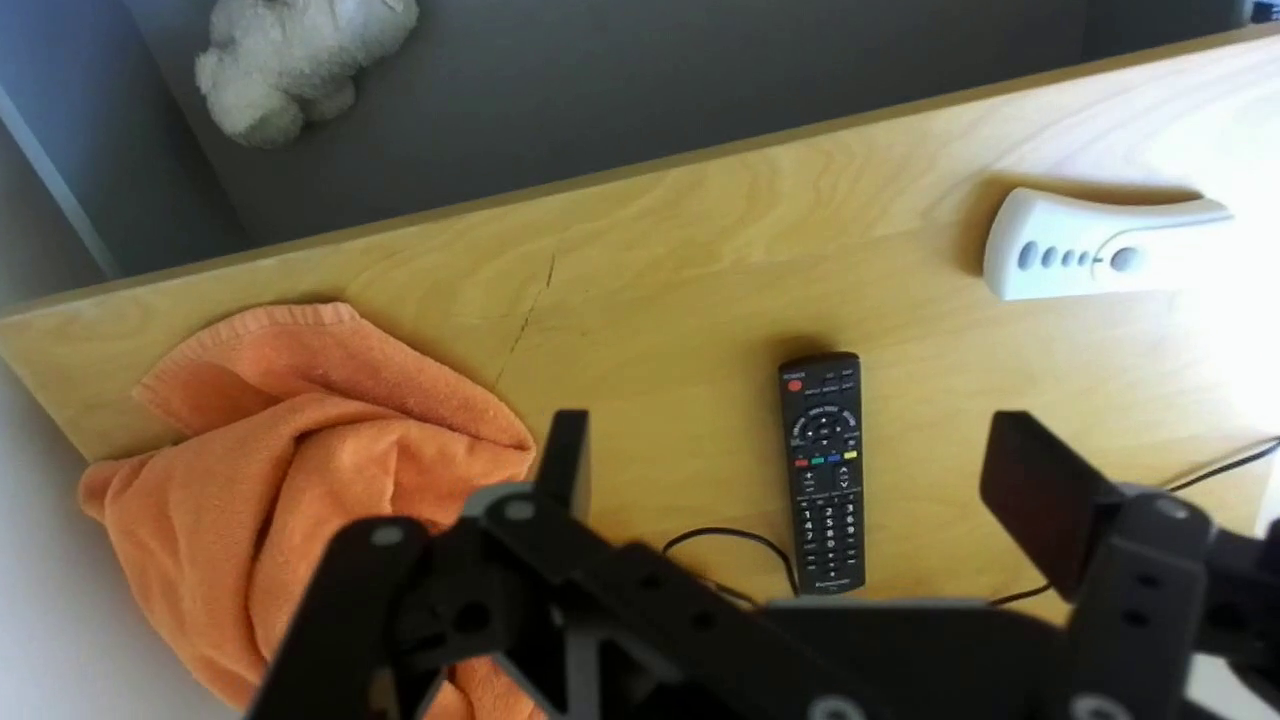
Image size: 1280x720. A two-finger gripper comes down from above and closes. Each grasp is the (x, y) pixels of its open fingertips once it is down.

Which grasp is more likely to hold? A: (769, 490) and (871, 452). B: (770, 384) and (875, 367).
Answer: A

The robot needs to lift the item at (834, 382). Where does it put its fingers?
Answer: [[770, 478], [869, 463]]

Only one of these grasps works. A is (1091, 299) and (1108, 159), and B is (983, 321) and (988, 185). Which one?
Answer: A

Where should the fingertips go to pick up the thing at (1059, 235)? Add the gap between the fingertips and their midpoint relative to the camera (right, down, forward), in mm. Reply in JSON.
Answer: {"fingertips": [[1071, 301], [1120, 161]], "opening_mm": 85, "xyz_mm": [255, -72, 416]}

